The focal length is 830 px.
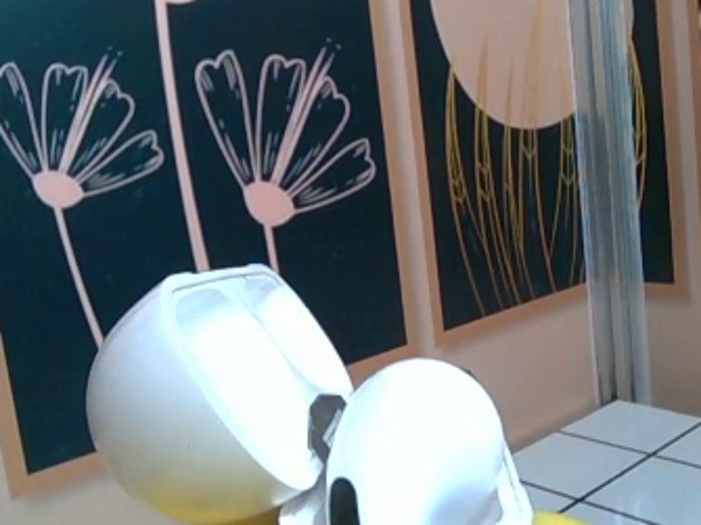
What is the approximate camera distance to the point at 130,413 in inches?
2.98

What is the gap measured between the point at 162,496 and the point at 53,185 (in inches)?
18.06

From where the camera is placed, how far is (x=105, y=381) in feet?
0.255

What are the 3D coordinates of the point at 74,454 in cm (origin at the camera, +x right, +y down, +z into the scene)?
(-16.9, 11.8, 51.8)

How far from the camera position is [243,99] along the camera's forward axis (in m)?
0.579

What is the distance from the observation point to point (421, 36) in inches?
26.74

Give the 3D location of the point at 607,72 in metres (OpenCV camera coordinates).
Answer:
(0.253, -0.187, 0.796)

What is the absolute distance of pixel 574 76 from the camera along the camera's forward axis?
0.810 m

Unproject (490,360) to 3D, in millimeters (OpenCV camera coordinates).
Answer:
(129, 90, 752)

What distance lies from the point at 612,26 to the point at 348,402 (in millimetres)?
787

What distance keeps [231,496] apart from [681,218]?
2.586 feet

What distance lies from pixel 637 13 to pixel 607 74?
63 millimetres

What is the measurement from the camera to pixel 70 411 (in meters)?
0.515

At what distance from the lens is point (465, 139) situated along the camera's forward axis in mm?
718

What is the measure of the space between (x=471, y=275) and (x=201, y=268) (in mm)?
266

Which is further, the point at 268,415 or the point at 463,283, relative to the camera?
the point at 463,283

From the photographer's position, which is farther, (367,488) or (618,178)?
(618,178)

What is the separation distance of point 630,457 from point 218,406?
2.192ft

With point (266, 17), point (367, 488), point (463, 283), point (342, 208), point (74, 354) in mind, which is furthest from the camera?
point (463, 283)

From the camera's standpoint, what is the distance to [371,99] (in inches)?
25.61

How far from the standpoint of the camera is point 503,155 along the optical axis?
0.751m

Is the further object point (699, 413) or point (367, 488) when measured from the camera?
point (699, 413)

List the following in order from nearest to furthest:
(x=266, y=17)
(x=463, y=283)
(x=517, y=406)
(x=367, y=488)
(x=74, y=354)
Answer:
(x=367, y=488) → (x=74, y=354) → (x=266, y=17) → (x=463, y=283) → (x=517, y=406)
